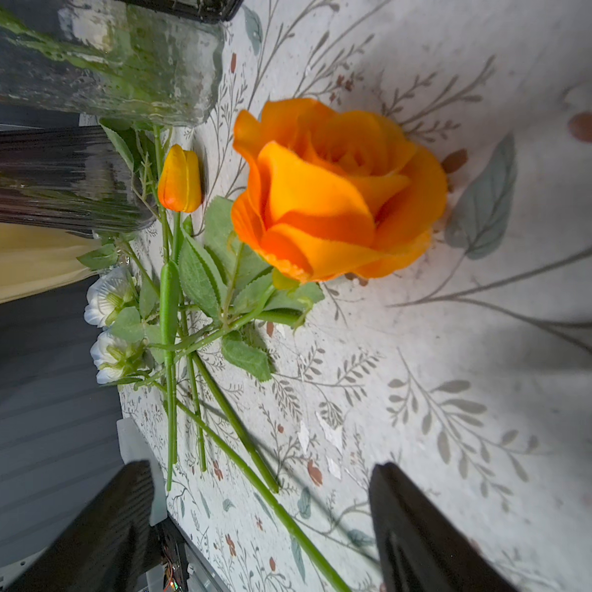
Check whether the orange tulip at 180,192 sits less than 400 mm away from the jaw tips. Answer: Yes
Please say distance from gripper finger tip until the orange rose at 338,208. Report lengths in mm. Tell me briefly. Answer: Around 75 mm to the orange rose at 338,208.
